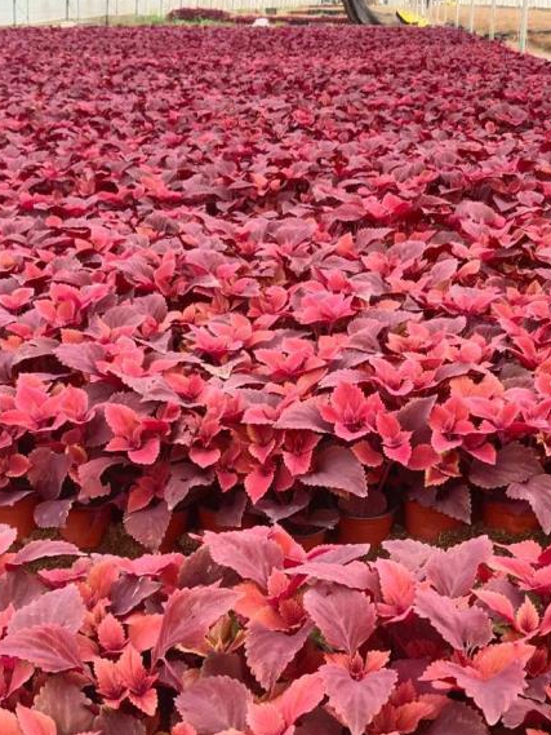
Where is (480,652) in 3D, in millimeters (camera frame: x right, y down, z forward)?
(319, 443, 1382)

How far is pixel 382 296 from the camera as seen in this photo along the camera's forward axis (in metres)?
3.79

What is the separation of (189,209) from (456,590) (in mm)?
3729

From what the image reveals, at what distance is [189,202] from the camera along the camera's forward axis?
5.36m

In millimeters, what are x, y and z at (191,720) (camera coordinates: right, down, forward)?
(-126, 524, 1333)

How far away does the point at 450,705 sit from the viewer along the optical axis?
1347 mm

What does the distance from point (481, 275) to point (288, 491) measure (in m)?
1.88

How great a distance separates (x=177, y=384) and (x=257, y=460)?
35cm

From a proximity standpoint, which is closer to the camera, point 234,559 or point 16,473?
point 234,559

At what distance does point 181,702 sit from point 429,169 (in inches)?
184

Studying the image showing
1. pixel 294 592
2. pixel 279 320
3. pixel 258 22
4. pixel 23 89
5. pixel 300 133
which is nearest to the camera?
pixel 294 592

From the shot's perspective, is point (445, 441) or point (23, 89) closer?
point (445, 441)

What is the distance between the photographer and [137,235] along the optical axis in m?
4.51

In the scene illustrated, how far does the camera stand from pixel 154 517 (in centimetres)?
252

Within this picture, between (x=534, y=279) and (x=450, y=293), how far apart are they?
26.6 inches

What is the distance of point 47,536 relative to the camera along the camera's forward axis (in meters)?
2.80

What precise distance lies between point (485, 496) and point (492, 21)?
2352 centimetres

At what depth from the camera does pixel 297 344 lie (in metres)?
2.94

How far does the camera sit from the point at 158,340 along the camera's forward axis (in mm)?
3264

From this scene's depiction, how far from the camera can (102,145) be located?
6.60 metres

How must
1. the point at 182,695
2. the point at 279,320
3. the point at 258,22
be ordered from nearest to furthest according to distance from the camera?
the point at 182,695, the point at 279,320, the point at 258,22

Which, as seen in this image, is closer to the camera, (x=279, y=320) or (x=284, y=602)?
(x=284, y=602)

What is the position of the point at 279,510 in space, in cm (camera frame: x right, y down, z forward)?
(1, 39, 251)
